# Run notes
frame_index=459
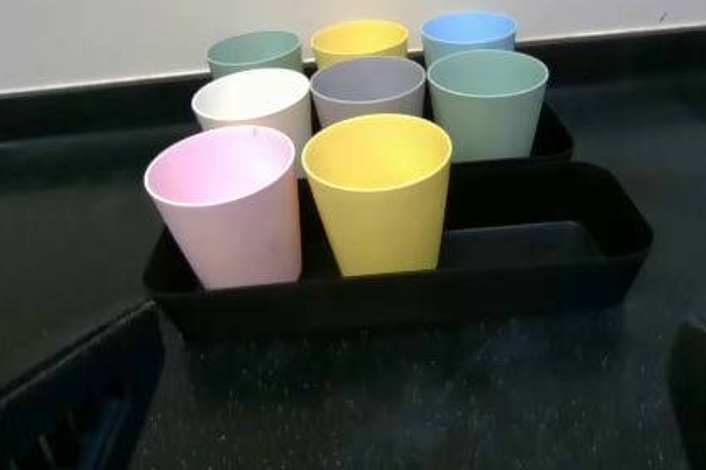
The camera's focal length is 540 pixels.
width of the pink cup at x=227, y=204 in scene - 6.7 cm
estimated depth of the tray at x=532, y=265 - 25.8 cm
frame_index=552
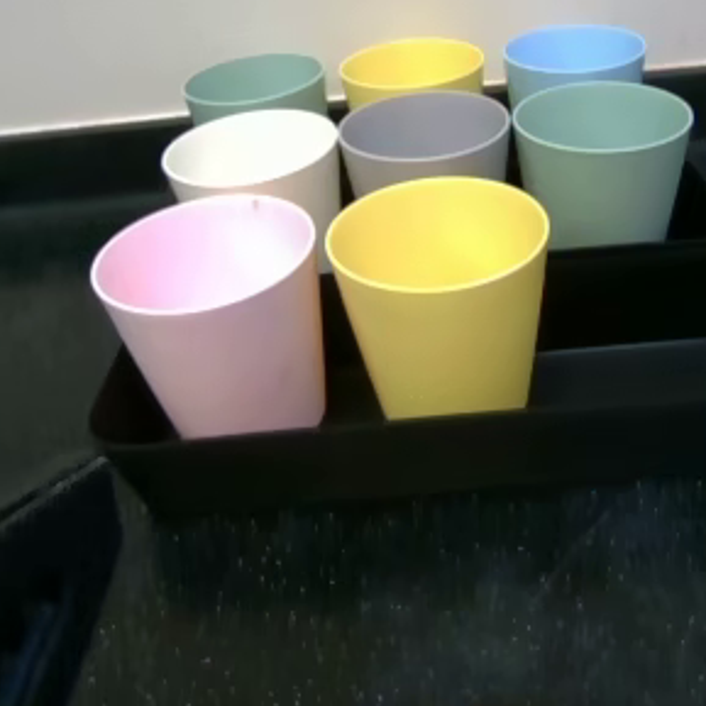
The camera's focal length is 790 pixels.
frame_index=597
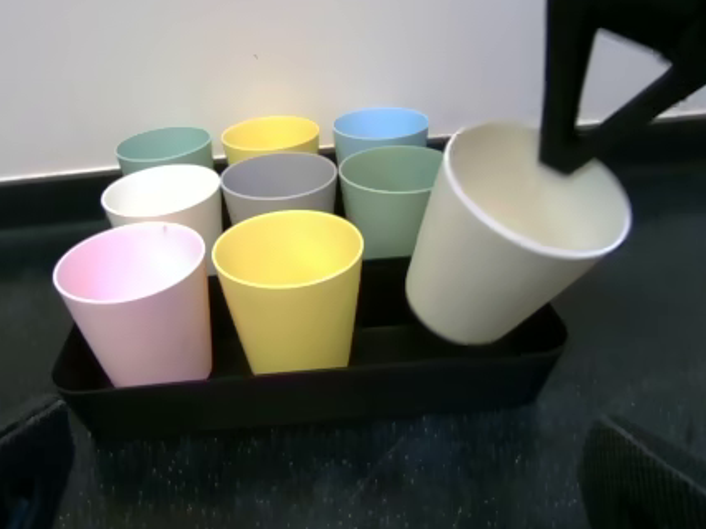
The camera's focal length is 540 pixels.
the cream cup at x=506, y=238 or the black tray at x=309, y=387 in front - the cream cup
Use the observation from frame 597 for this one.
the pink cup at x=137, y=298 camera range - 24.7 cm
